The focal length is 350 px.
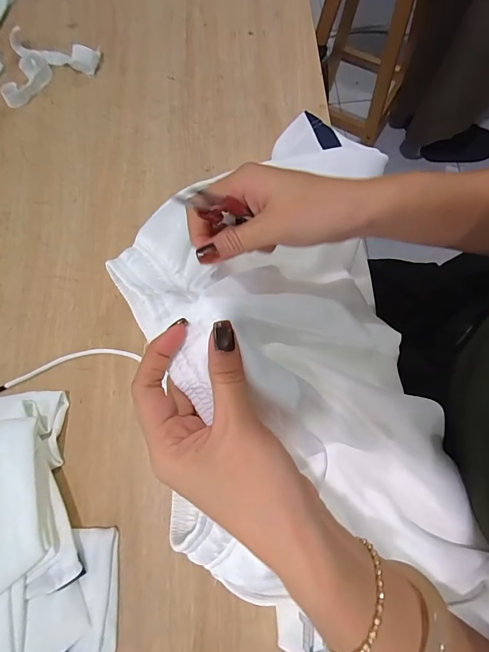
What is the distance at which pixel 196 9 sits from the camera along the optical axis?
498 mm

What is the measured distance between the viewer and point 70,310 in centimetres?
39.5

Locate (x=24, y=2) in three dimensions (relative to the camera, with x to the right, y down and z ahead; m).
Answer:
(-0.321, -0.470, 0.502)

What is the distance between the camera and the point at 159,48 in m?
0.478

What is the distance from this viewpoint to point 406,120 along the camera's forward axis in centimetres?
126.4

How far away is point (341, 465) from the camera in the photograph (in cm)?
31.2

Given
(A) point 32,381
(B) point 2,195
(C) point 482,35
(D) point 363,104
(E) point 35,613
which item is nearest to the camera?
(E) point 35,613

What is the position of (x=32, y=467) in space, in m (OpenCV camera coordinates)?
(-0.197, 0.131, 0.327)

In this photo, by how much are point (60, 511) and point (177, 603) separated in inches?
5.40

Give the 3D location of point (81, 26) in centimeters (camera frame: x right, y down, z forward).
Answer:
(-23.4, -42.9, 49.6)

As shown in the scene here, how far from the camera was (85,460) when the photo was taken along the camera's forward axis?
0.352 m

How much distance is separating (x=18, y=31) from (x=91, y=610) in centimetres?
68.9

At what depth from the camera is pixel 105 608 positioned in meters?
0.317

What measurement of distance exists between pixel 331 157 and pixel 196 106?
202 mm

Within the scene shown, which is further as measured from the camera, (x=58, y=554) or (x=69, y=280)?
(x=69, y=280)

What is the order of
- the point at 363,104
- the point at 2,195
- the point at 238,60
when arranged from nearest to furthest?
1. the point at 2,195
2. the point at 238,60
3. the point at 363,104

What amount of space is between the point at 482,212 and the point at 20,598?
486 mm

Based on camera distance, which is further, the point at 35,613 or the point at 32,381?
the point at 32,381

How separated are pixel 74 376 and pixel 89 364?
20 mm

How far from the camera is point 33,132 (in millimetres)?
457

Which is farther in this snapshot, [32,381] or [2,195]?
[2,195]

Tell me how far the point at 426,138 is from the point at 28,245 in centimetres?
131.2

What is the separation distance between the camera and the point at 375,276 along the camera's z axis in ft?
1.284
